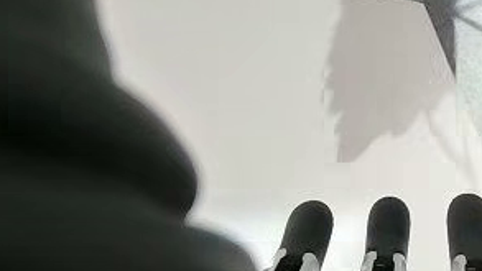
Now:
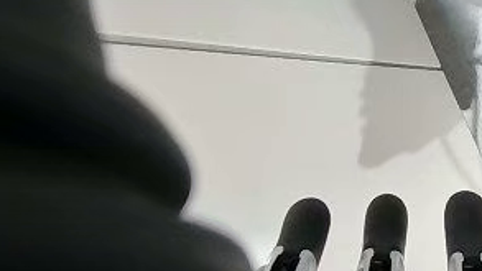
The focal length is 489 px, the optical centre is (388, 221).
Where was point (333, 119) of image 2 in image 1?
[309, 42]
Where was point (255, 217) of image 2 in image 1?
[228, 138]
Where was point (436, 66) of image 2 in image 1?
out of view
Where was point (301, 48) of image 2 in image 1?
out of view
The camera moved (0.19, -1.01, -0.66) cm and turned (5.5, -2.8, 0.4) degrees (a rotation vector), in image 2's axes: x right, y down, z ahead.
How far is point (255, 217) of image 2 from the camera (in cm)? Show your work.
Same point in image 1: (228, 138)
Lens distortion: small
With the camera's turn undone = (228, 138) rotated by (-5.5, 2.8, -0.4) degrees = (255, 188)
Parallax in y = 188 - 217 = -29 px
Pixels from centre = 188 - 221 = -33 px
Depth = (focal length * move down - pixels from centre * move ahead) / parallax = (489 * (-1.01) - (-33) * (-0.66)) / (-29) = (-493.89 - 21.78) / (-29) = -515.67 / (-29) = 17.8 cm
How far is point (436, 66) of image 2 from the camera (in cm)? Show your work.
Same point in image 1: out of view, so can't triangulate
Depth by eye ≈ 44.7 cm
